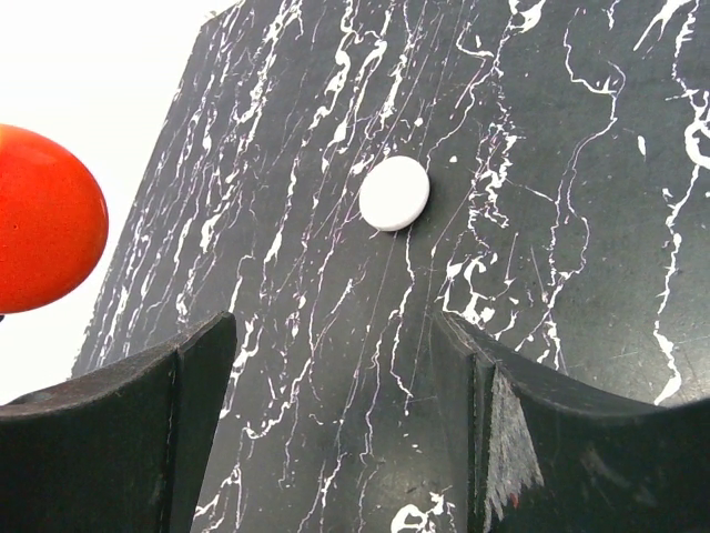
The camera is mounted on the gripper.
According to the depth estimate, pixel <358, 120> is 14 in from the camera.
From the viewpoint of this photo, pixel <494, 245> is 9 in away.
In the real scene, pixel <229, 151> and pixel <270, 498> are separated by 14 in, point to point.
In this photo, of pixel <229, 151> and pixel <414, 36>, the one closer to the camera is pixel <414, 36>.
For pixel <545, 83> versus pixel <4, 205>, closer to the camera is pixel <4, 205>.
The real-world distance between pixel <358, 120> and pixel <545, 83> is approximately 6 in.
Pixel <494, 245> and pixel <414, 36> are 8 in apart.
